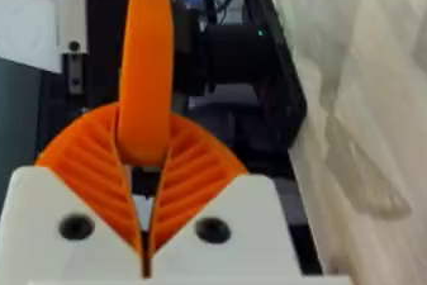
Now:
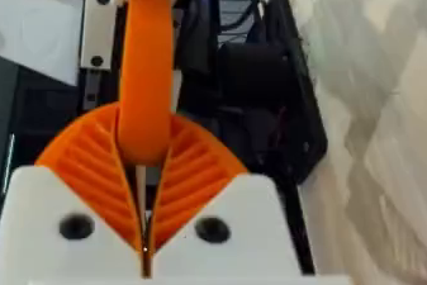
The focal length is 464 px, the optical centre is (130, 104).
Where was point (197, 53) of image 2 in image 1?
[180, 39]
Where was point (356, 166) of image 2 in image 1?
[330, 119]
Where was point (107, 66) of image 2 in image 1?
[84, 50]
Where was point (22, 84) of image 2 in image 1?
[43, 103]
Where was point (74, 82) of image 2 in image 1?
[59, 71]
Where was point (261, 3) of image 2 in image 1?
out of view
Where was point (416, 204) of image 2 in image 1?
[376, 142]
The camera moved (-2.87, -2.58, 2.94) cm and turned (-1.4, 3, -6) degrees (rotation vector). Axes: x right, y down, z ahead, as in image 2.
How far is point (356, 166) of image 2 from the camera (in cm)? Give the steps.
In image 1: (330, 119)
Lens distortion: small
With the camera's turn undone = (330, 119) rotated by (1.4, -3, 6) degrees = (300, 127)
Disparity in x = 300 - 356 = -56 px
Pixels from centre = 300 - 130 = 170 px
Depth = (focal length * move right - pixels from centre * move ahead) / disparity = (464 * (-2.87) - 170 * 2.94) / (-56) = (-1331.68 - 499.8) / (-56) = -1831.48 / (-56) = 32.7 cm
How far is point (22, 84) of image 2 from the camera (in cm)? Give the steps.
In image 1: (43, 103)
Lens distortion: small
With the camera's turn undone = (43, 103) rotated by (1.4, -3, 6) degrees = (19, 81)
Disparity in x = 19 - 22 = -3 px, too small to triangulate
Estimated depth: about 373.5 cm
